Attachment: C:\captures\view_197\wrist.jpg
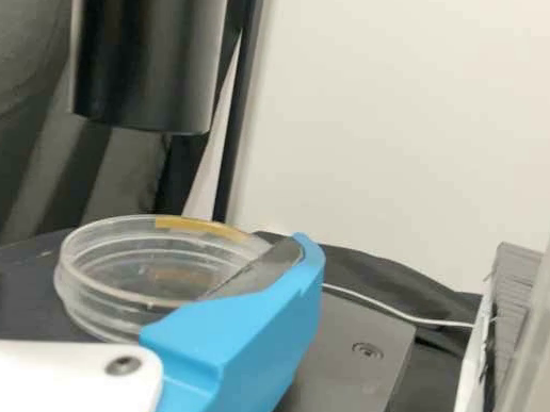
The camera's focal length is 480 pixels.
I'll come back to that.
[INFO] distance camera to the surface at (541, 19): 71.8 cm.
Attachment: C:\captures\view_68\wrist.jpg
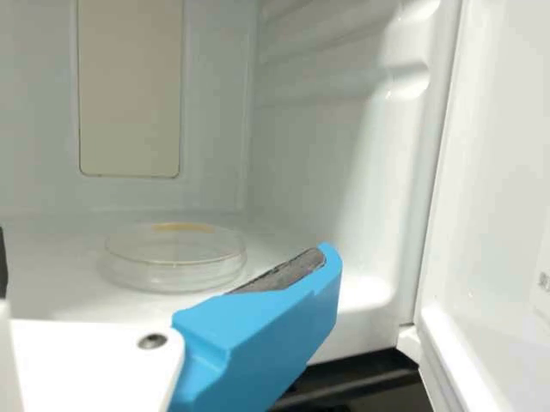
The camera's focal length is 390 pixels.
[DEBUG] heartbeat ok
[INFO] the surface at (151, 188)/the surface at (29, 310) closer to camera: The surface at (29, 310).
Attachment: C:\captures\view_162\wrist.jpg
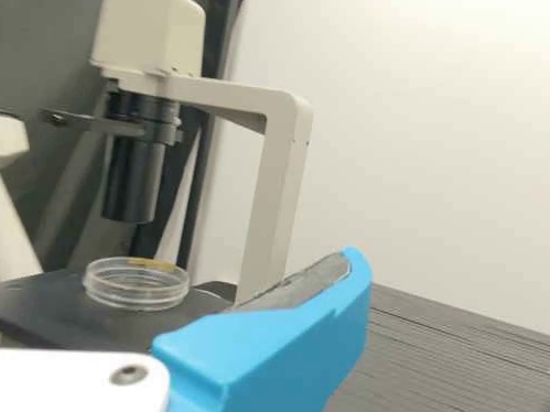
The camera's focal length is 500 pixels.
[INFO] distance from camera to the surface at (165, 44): 39.5 cm.
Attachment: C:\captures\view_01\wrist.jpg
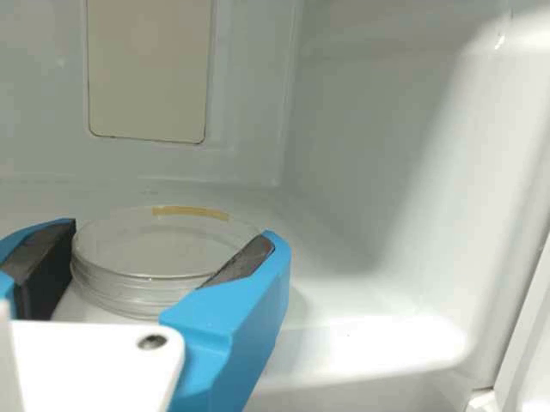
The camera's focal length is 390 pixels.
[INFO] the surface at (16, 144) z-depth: 31.9 cm.
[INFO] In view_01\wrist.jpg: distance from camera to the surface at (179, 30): 32.5 cm.
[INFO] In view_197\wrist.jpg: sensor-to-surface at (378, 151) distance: 86.5 cm.
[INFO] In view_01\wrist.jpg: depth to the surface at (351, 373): 14.5 cm.
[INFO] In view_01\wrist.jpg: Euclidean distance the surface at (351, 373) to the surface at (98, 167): 28.1 cm.
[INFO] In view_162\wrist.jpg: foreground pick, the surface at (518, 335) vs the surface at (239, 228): The surface at (518, 335).
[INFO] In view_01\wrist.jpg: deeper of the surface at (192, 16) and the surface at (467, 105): The surface at (192, 16).
